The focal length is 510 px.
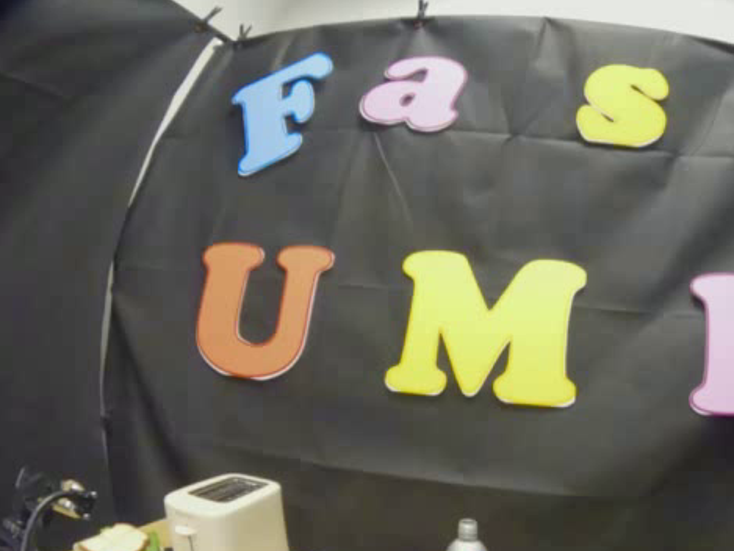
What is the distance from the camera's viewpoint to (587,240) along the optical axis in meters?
0.91

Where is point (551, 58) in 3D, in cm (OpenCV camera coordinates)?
(38.5, -64.3, 112.0)

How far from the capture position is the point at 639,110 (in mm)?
975

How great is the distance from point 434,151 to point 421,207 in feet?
0.54

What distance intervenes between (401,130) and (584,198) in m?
0.48

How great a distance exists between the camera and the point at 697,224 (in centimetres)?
81.6

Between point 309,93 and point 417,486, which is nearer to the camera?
point 417,486

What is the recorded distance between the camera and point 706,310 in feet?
2.45

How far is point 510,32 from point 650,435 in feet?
3.93

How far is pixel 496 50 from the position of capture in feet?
3.90

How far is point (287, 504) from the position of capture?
3.147 ft

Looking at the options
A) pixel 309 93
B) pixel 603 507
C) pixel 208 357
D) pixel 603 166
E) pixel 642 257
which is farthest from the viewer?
pixel 309 93

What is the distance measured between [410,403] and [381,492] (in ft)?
0.68

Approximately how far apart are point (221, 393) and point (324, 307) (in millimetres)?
318

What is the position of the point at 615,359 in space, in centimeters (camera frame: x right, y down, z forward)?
(44.5, 16.9, 80.6)

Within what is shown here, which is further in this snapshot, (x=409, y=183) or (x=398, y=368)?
(x=409, y=183)

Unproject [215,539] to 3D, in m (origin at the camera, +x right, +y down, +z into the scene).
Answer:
(-0.282, 0.402, 0.647)

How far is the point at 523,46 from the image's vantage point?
1169 mm

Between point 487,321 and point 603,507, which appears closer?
point 603,507

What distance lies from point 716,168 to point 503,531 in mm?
946

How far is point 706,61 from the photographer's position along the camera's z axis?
970 mm

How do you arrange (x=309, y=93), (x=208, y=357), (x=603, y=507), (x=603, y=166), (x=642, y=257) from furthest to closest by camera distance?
(x=309, y=93), (x=208, y=357), (x=603, y=166), (x=642, y=257), (x=603, y=507)

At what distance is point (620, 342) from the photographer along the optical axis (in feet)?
2.67
